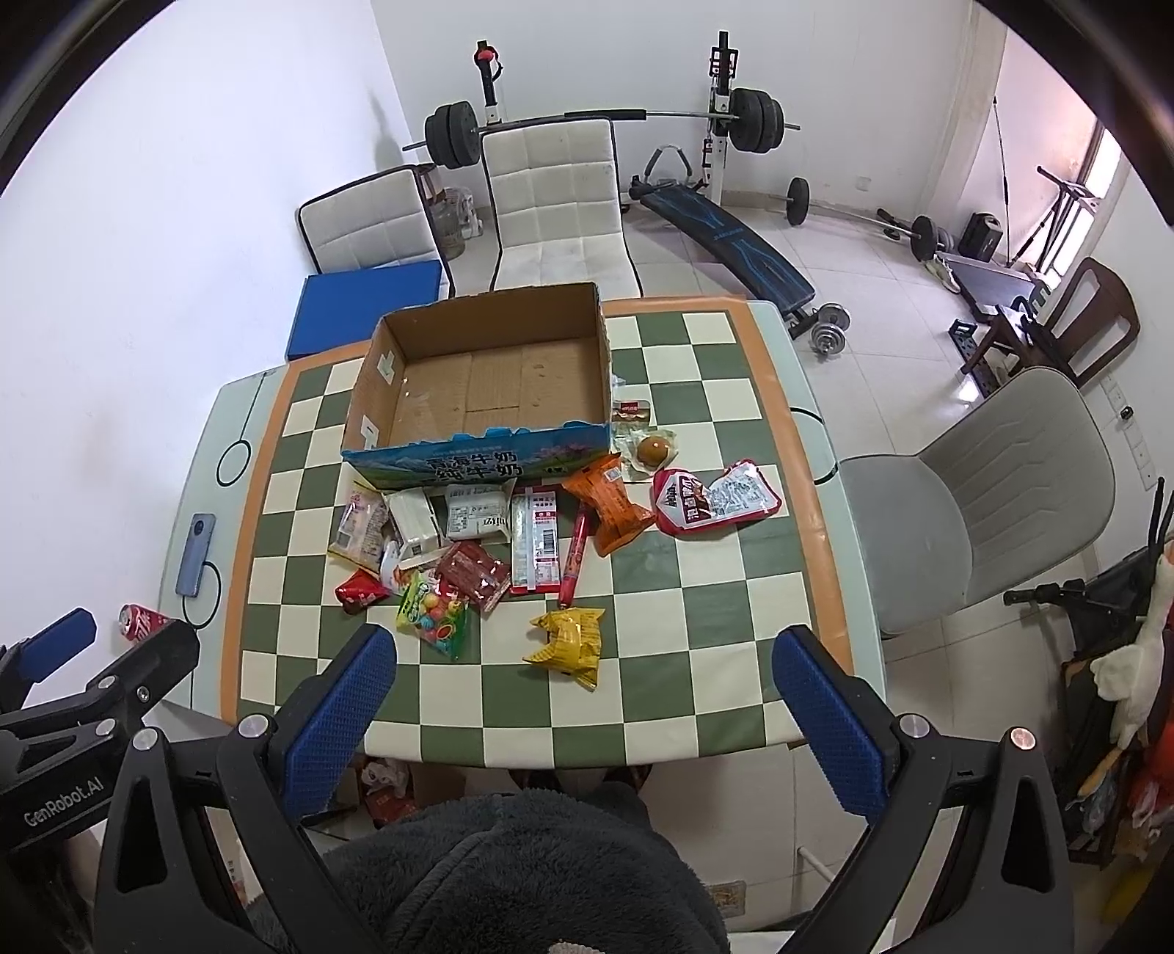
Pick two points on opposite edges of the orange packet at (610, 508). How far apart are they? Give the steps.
Real size ≈ 10.6 cm
Endpoints: (587, 466), (630, 542)
Size in pixels = √((630 − 587)² + (542 − 466)²) = 87 px
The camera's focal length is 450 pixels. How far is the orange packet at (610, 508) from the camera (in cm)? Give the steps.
Depth = focal length × real size / size in pixels = 450 × 10.6 / 87 = 54.8 cm
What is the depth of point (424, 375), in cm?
67.7
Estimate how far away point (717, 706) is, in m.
0.453
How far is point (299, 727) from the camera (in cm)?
7.5
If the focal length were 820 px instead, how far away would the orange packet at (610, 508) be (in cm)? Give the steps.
Depth = focal length × real size / size in pixels = 820 × 10.6 / 87 = 99.9 cm
